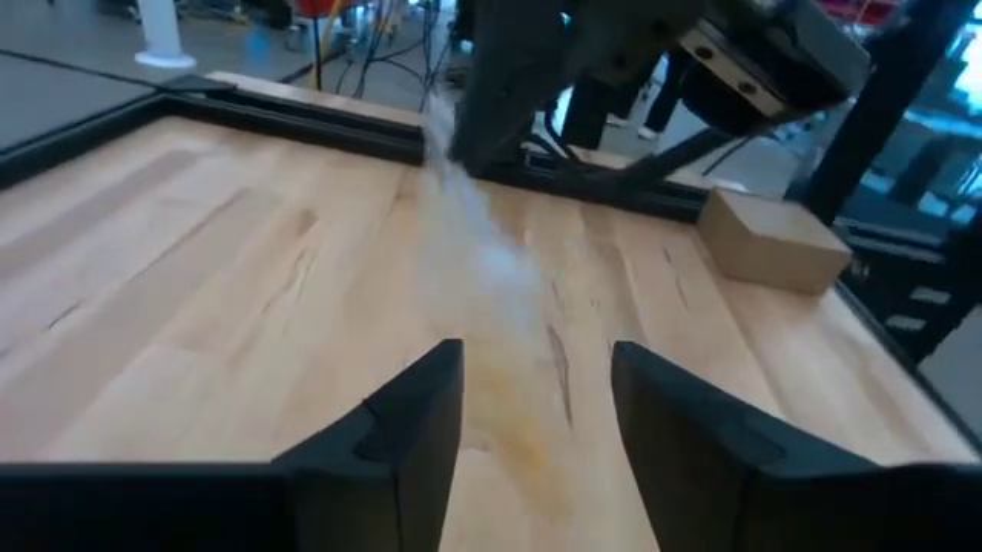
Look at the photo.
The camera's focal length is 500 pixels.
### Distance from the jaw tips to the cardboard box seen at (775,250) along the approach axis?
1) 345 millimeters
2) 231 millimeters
1

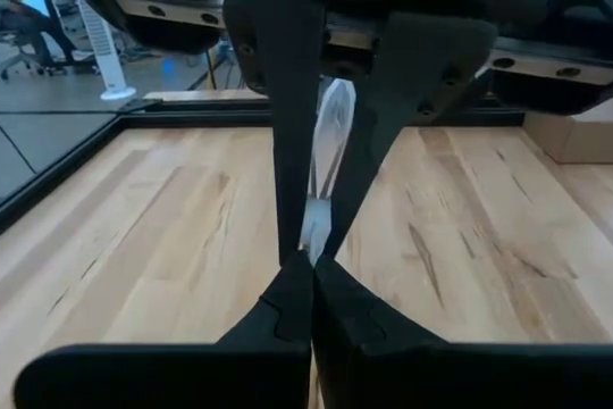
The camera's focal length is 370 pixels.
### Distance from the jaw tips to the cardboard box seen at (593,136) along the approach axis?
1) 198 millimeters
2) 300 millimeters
2

